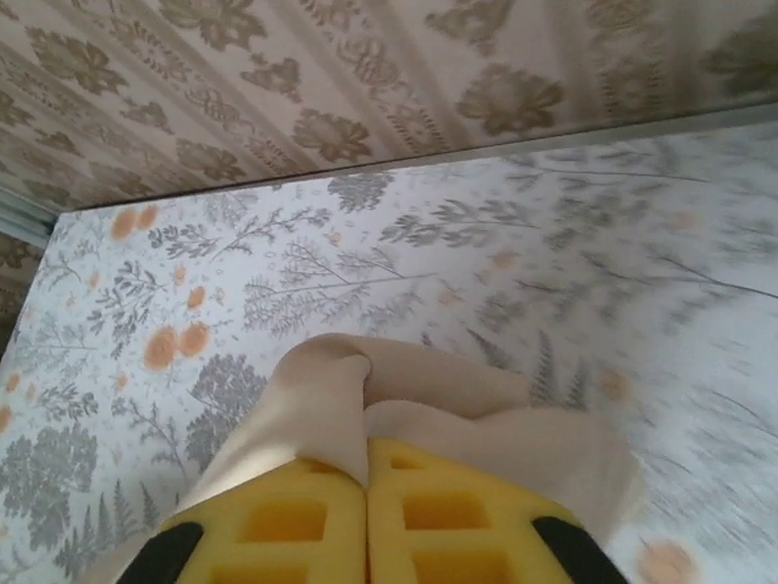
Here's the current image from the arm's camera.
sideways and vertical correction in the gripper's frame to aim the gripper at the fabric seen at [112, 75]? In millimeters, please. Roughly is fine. 185mm left, then 39mm up.
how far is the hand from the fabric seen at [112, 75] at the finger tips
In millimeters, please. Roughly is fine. 392mm.
